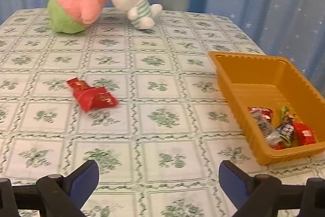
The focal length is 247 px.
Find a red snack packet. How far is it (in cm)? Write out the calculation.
Location: (91, 94)
Edge pixels: (77, 102), (102, 86)
Apparent span = √((102 - 77)² + (102 - 86)²) = 30 px
Actual span ≈ 5.0 cm
Depth = focal length × actual span / apparent span = 247 × 5.0 / 30 = 41.2 cm
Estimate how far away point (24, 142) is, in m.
0.330
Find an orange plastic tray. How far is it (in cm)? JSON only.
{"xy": [311, 93], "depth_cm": 43.5}
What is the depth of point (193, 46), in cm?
62.0
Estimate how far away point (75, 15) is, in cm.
54.3
